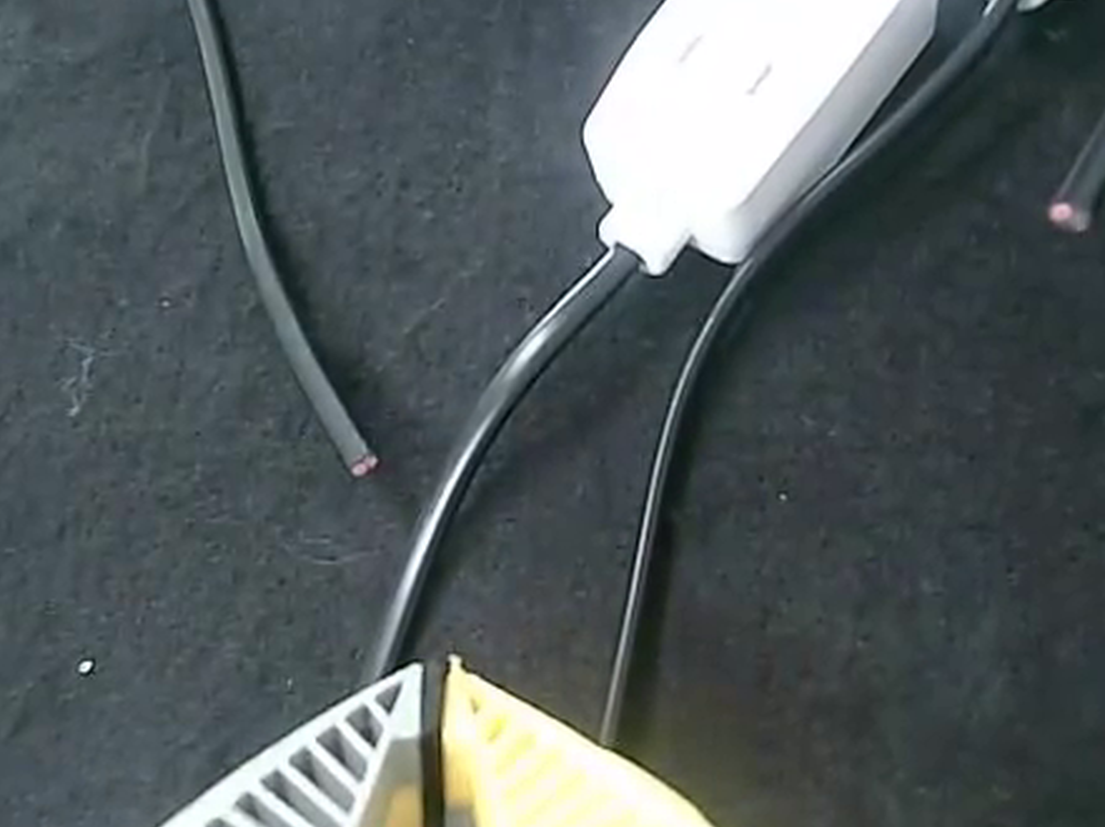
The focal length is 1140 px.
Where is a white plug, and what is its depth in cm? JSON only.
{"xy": [793, 28], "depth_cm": 15.0}
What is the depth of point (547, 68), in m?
0.187
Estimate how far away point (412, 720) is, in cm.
11.7
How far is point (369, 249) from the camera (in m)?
0.188
